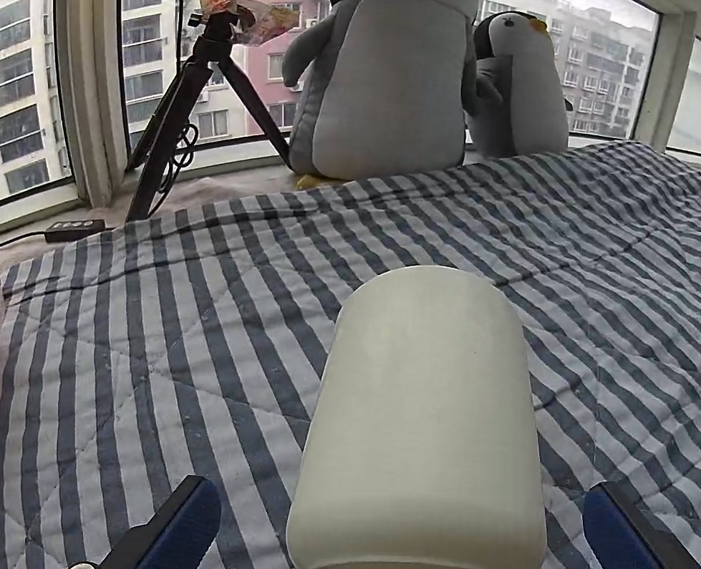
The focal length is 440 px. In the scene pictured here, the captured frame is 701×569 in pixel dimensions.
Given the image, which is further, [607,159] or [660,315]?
[607,159]

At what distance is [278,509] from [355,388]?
68mm

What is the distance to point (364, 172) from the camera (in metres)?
0.412

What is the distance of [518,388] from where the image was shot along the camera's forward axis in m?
0.114

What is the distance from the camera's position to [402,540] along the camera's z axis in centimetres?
7.9

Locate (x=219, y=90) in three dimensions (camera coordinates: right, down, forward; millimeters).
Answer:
(-144, -212, 431)

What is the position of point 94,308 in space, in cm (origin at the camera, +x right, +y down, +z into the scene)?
(-16.3, 0.9, 24.5)

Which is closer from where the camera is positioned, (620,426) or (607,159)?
(620,426)

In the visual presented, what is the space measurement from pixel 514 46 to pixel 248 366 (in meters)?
0.463

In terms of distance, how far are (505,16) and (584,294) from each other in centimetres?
38.1

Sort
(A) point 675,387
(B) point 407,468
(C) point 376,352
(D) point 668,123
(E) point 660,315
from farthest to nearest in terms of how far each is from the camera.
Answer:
(D) point 668,123 → (E) point 660,315 → (A) point 675,387 → (C) point 376,352 → (B) point 407,468

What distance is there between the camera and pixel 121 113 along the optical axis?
15.74 inches

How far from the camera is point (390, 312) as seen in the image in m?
0.134

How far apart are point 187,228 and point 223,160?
16.6cm

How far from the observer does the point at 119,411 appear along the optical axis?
17.9 centimetres

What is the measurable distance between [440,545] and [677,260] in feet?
1.175

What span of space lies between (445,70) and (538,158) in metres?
0.136

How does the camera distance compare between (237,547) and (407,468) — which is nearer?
(407,468)

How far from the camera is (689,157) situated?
780 millimetres

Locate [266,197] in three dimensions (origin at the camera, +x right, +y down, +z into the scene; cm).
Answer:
(-6.9, -7.2, 35.0)

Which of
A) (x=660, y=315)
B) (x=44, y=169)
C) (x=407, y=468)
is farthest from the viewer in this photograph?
(x=44, y=169)

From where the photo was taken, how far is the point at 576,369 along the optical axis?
0.204 metres

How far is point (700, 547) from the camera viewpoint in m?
0.113
